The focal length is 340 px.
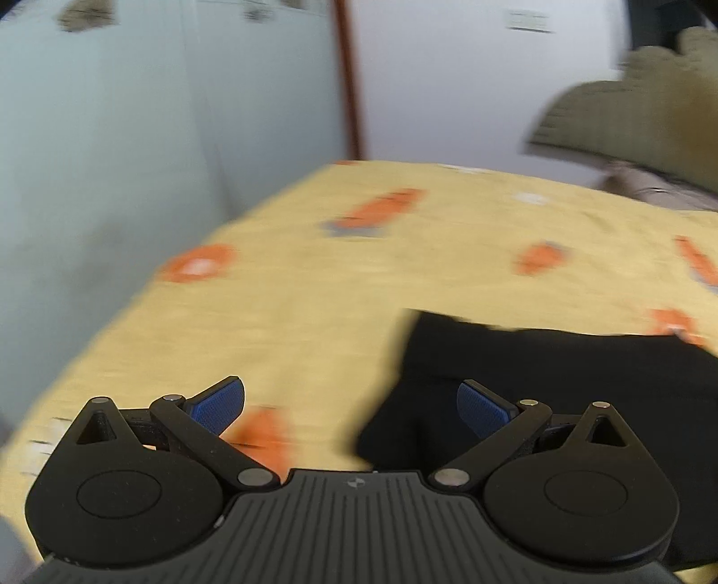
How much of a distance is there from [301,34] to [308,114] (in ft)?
1.049

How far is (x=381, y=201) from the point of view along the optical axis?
1.656 ft

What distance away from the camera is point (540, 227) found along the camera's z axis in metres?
0.410

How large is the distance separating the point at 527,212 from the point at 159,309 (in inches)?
20.11

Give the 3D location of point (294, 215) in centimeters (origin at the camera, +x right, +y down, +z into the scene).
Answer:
(-8.9, -13.0, 48.0)

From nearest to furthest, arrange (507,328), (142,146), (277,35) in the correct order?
1. (507,328)
2. (142,146)
3. (277,35)

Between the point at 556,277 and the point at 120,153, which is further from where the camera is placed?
the point at 120,153

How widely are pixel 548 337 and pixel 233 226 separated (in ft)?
1.380

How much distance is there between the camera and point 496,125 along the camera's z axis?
3.671 feet

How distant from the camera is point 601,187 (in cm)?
94.9

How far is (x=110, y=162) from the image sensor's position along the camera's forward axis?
47.0 cm

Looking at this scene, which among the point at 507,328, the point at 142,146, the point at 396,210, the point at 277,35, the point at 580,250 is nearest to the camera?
the point at 507,328

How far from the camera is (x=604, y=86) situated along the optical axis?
785 mm

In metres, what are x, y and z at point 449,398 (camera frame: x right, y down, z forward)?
(0.065, 0.065, 0.218)

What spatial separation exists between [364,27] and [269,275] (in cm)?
134.9

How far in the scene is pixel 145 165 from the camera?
0.545m

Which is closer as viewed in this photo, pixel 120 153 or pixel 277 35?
pixel 120 153

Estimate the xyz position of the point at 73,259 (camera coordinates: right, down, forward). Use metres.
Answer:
(-0.499, -0.078, 0.439)

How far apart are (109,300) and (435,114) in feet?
4.298

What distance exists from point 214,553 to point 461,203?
1.701 feet

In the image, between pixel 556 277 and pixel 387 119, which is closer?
pixel 556 277

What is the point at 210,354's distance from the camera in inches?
10.61

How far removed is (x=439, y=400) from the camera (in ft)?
0.713
